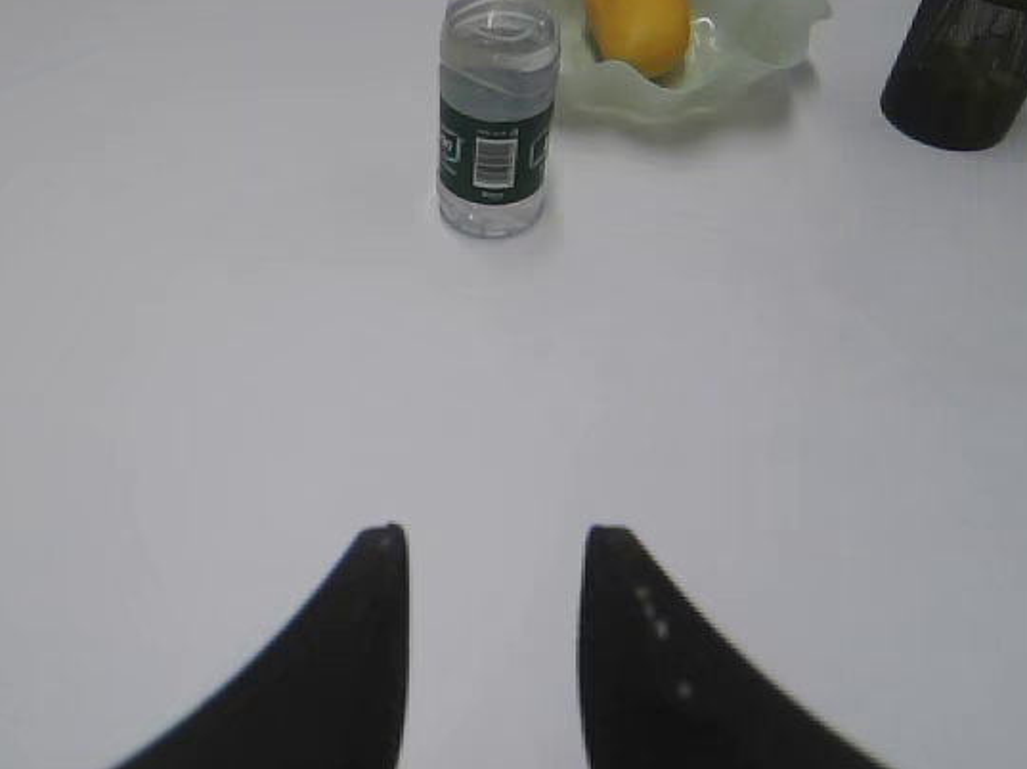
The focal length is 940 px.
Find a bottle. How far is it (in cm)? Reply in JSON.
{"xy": [500, 50], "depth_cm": 43.4}
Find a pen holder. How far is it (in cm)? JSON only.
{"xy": [980, 43], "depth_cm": 53.6}
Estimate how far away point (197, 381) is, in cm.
43.3
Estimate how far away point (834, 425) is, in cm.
43.0
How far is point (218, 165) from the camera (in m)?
0.538
